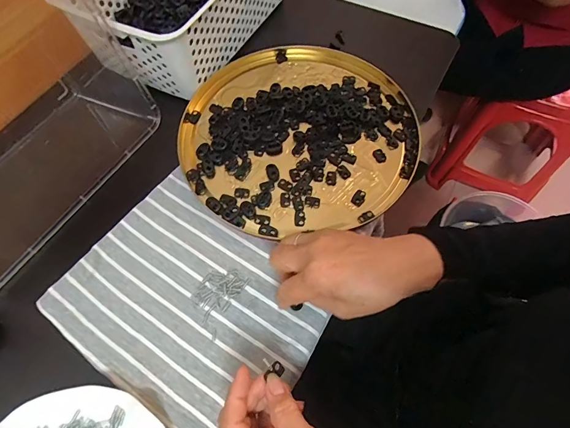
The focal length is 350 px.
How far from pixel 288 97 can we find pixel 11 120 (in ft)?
1.33

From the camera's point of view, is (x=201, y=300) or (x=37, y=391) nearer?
(x=201, y=300)

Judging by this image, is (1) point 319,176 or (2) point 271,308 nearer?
(2) point 271,308

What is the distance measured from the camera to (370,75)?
49.5 cm

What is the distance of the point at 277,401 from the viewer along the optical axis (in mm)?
264

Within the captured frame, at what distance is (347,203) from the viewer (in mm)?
405

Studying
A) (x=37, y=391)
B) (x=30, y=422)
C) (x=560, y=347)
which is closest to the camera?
(x=30, y=422)

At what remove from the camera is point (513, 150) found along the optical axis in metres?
1.36

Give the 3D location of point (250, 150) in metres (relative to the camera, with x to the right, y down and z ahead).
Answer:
(-0.043, -0.080, 0.441)

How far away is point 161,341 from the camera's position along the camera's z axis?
1.130 feet

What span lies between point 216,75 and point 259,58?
70 millimetres

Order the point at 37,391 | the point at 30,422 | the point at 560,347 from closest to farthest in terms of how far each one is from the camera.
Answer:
1. the point at 30,422
2. the point at 560,347
3. the point at 37,391

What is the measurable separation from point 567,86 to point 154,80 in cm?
90.4

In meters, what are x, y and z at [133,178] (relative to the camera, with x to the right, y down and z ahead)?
(-0.290, -0.067, 0.671)

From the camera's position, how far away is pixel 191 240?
395mm

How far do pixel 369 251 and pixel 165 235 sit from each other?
23.3 centimetres

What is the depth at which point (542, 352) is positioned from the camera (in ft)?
1.22

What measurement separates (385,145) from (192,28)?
271mm

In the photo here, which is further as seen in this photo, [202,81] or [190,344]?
[202,81]

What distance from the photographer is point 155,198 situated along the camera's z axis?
421 millimetres

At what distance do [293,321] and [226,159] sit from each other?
210mm

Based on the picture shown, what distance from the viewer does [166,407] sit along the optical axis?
0.32m

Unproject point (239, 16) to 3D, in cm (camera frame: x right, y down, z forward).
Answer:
(-6.4, -27.6, 49.0)
